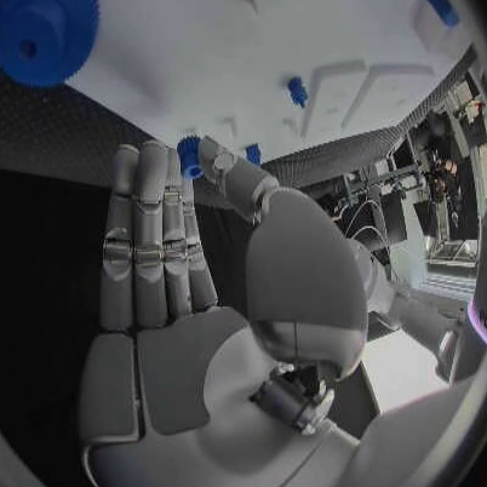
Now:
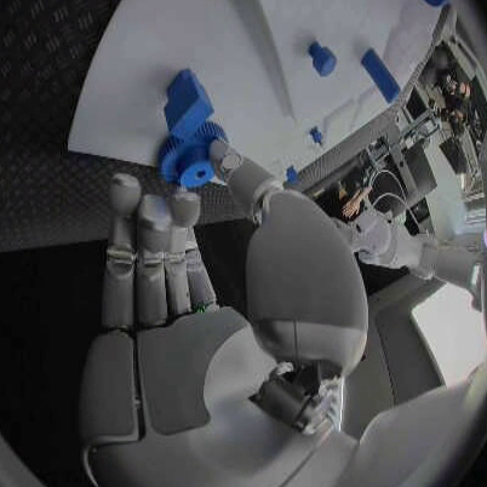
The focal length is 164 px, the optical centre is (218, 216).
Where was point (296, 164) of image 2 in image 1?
[264, 144]
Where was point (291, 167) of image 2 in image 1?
[255, 145]
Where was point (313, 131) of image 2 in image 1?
[293, 82]
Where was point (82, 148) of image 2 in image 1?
moved
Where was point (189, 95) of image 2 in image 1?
moved
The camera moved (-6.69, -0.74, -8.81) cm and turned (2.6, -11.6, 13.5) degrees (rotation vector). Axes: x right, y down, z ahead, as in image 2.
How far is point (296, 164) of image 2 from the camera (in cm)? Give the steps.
Match in image 1: (264, 144)
Lens distortion: too large to triangulate
Depth: about 29.8 cm
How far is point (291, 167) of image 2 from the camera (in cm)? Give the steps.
Match in image 1: (255, 145)
Lens distortion: too large to triangulate
Depth: about 29.4 cm
